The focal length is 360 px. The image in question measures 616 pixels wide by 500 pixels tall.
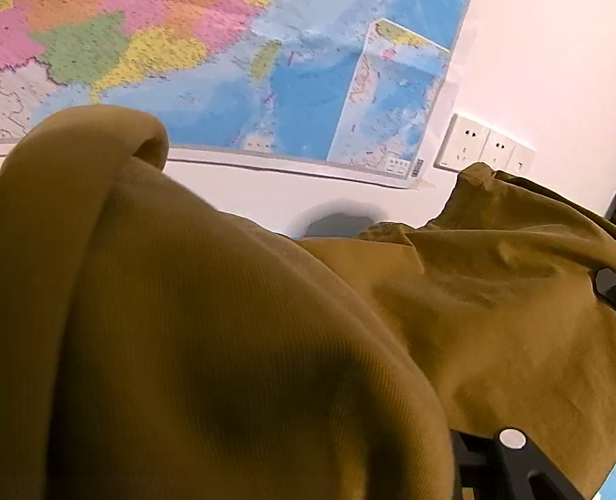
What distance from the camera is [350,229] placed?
533mm

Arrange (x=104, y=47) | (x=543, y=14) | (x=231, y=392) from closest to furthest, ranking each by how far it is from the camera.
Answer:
(x=231, y=392) < (x=104, y=47) < (x=543, y=14)

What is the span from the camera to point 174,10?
26.6 centimetres

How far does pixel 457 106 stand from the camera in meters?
0.46

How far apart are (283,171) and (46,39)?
1.034 ft

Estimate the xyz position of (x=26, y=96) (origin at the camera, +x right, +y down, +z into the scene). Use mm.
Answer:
(-275, -155, 248)

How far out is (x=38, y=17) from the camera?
8.22 inches

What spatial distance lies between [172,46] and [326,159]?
233mm

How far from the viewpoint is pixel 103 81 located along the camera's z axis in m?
0.28

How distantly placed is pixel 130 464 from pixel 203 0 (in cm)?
36.1

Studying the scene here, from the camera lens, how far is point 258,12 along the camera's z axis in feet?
0.98

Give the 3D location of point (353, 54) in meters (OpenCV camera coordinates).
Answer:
(0.054, -0.223, 0.362)

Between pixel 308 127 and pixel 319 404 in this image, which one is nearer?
pixel 319 404

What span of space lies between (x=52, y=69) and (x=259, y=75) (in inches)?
8.53

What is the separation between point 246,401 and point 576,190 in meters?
1.01

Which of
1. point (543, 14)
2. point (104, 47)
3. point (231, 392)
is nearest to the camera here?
point (231, 392)

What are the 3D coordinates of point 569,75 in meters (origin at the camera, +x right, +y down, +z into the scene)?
(0.514, -0.340, 0.498)

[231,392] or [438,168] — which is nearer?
[231,392]

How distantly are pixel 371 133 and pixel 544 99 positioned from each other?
0.39 meters

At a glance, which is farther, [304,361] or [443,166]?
[443,166]

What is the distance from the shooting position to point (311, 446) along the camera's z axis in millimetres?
58

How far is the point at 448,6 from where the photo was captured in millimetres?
356

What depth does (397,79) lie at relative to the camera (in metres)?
0.40
